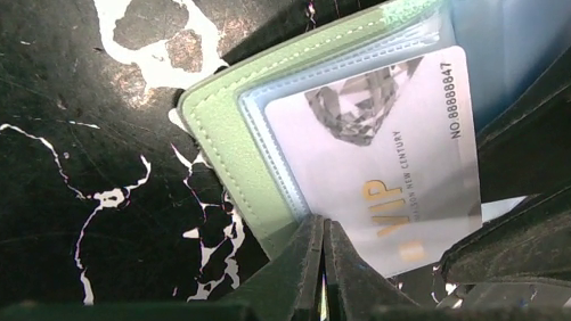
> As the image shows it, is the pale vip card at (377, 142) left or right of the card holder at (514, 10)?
left
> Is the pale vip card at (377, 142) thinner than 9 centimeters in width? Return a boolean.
true
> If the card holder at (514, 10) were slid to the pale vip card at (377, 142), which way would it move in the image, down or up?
down
